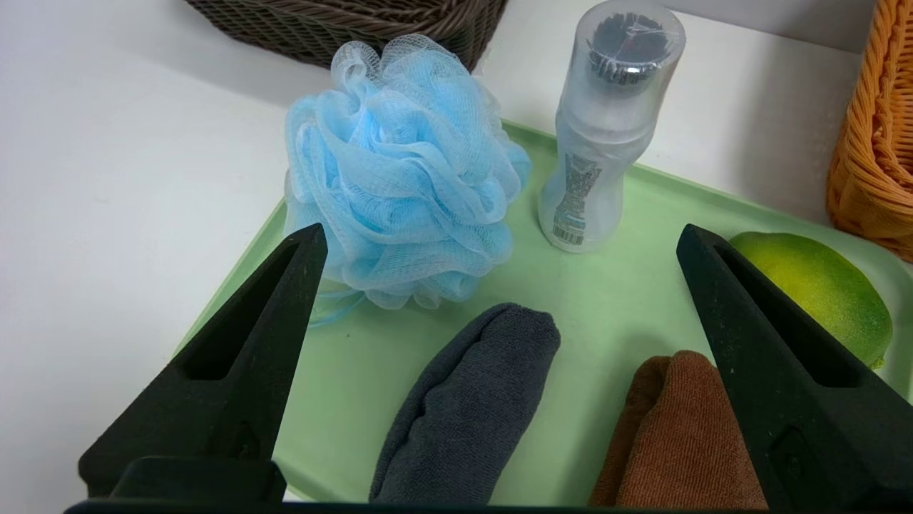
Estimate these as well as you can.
(1) A person stands in front of the camera, facing it. Which of their hands, left or right, is farther from the brown rolled towel near (677, 436)?
Solution: right
(2) To set a sponge in the same half of the image as the part of the orange basket near (870, 143), should the robot put it in the left or right half?
Solution: right
